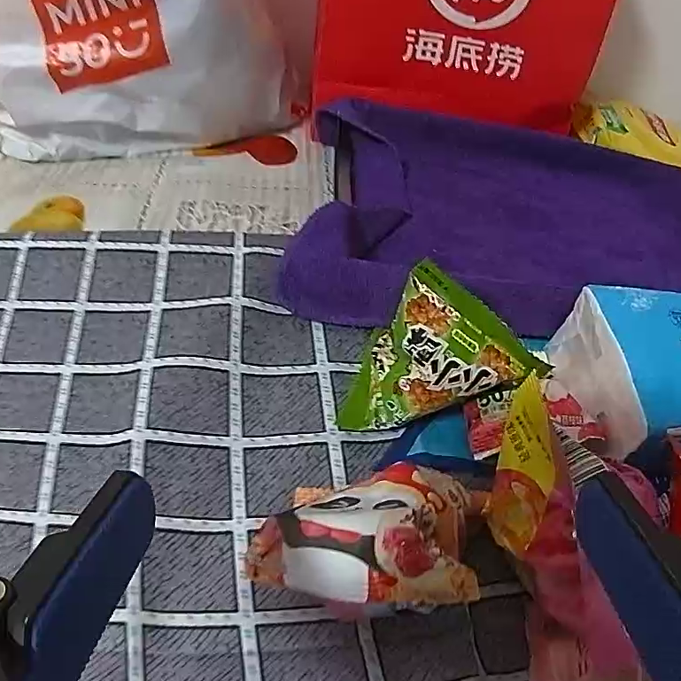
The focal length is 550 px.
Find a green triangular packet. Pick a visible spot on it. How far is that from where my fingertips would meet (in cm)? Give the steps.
Where the fingertips would meet: at (364, 467), depth ≈ 13.1 cm
Green triangular packet: at (430, 358), depth ≈ 21.4 cm
Forward = object depth - fingertip depth = 21.4 - 13.1 = 8.3 cm
Right of the fingertips ≈ 2.6 cm
Down from the fingertips ≈ -2.2 cm
Straight-line distance = sqrt(forward^2 + right^2 + down^2) = sqrt(8.3^2 + 2.6^2 + (-2.2)^2) = 9.0 cm
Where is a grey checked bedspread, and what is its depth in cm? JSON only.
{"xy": [23, 349], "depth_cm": 23.5}
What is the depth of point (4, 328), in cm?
23.9
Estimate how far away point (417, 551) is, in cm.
14.2
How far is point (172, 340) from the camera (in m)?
0.25
